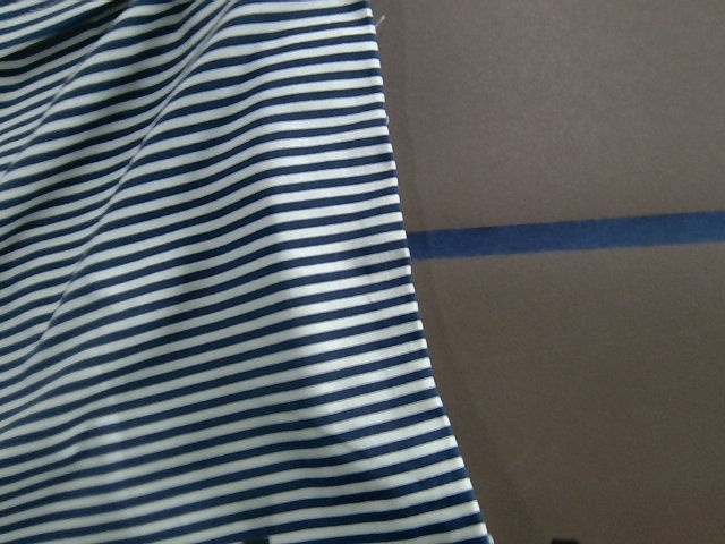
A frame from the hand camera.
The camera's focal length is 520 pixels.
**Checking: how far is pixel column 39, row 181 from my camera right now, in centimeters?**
Looks like 19.3 cm.

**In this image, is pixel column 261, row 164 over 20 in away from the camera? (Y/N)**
N

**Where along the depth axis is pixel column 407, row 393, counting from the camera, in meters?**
It's about 0.164 m away.

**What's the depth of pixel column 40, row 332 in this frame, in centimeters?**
The depth is 19.5 cm.

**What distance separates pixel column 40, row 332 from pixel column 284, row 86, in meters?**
The distance is about 0.128 m.

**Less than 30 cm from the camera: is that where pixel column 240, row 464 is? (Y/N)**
Y

